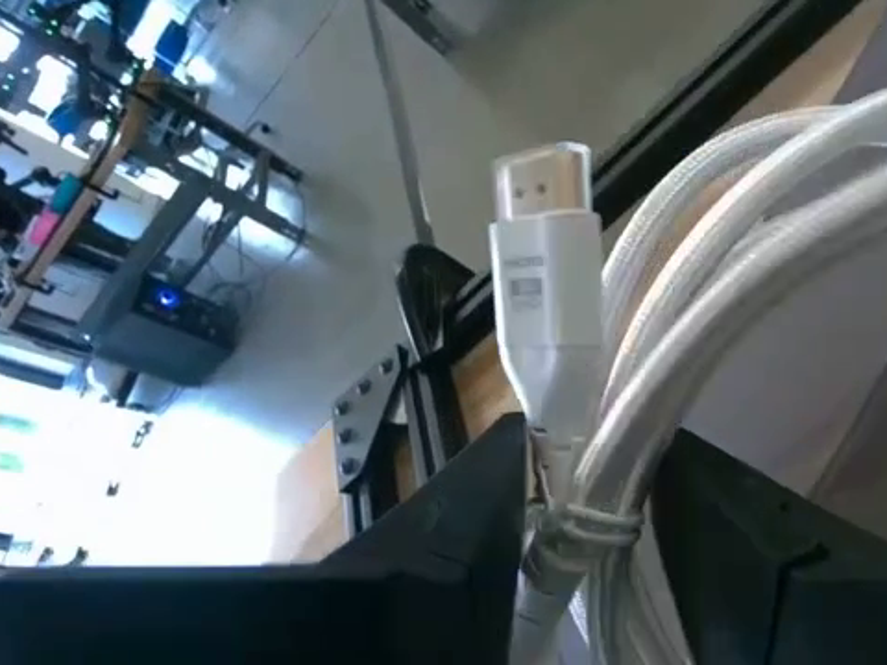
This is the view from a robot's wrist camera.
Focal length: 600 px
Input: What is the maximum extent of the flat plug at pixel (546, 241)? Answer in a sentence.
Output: The longest side of the flat plug at pixel (546, 241) is approximately 2.1 in.
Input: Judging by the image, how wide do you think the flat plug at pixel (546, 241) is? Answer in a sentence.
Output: The flat plug at pixel (546, 241) is roughly 0.7 in across.
